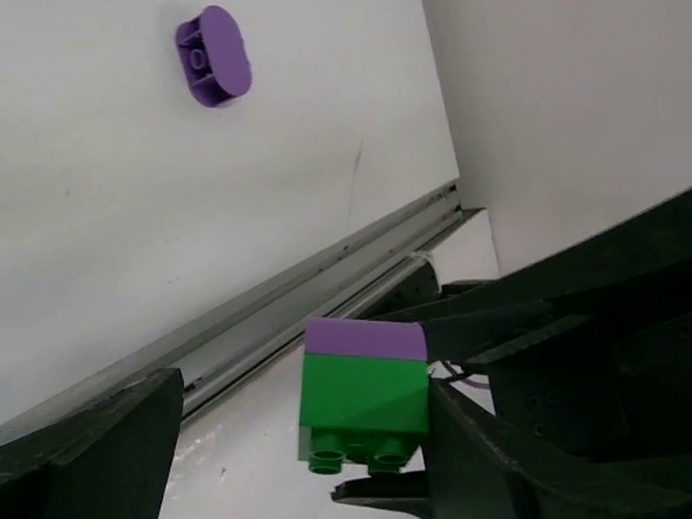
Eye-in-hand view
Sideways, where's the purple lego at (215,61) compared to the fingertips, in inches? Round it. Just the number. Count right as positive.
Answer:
-3
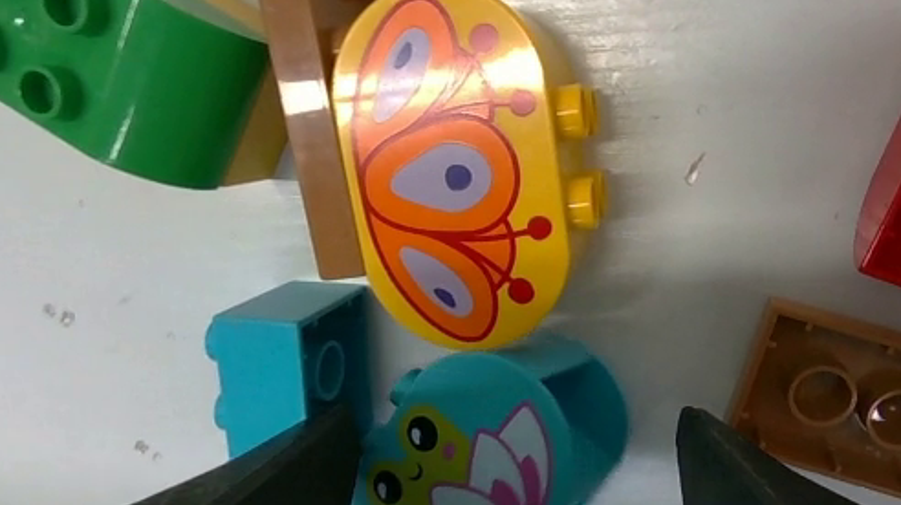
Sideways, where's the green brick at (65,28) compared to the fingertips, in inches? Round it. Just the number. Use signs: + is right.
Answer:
-3
